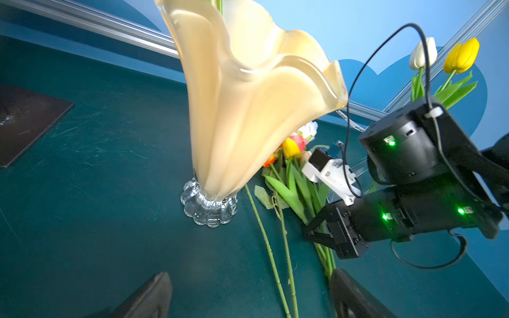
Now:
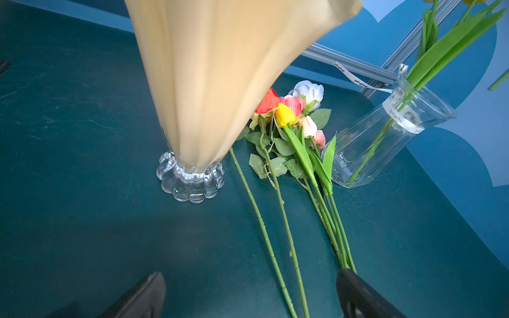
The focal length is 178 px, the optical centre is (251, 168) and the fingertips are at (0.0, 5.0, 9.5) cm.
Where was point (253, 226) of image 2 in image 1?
[261, 252]
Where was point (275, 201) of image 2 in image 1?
[280, 231]
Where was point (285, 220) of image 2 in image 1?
[286, 249]
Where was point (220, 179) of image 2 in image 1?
[234, 206]
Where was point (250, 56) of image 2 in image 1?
[270, 124]
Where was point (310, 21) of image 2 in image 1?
[312, 109]
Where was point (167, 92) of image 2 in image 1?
[205, 142]
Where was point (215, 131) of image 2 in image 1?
[236, 171]
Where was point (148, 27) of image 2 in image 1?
[199, 99]
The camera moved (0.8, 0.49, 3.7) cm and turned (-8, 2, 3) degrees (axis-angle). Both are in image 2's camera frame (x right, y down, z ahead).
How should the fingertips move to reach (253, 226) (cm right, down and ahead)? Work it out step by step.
Match in image 1: (261, 252)
Lens distortion: small
Without the rotation = (261, 252) rotated by (8, -2, -3) degrees = (258, 223)
Parallax in x = 258 − 253 = 5 px, too small to triangulate
Depth by eye ≈ 24.1 cm
Right of the camera ≈ 0.3 cm
Down from the camera ≈ 7.3 cm
Offset = (right, down, depth) − fingertips = (0.3, 7.3, 24.1) − (0.0, 5.0, 9.5) = (0.3, 2.3, 14.6) cm
If I closed now, would that point be between the fingertips? no
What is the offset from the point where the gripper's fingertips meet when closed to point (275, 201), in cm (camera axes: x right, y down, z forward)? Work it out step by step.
Match in image 1: (280, 231)
Lens distortion: small
Without the rotation = (280, 231) rotated by (8, -2, -3) degrees = (275, 203)
Parallax in y = 203 − 201 = 2 px, too small to triangulate
Depth by eye ≈ 27.5 cm
Right of the camera ≈ 3.7 cm
Down from the camera ≈ 4.8 cm
Offset = (right, down, depth) − fingertips = (3.7, 4.8, 27.5) − (0.0, 5.0, 9.5) = (3.7, -0.2, 18.0) cm
If I closed now, would that point be between the fingertips? no
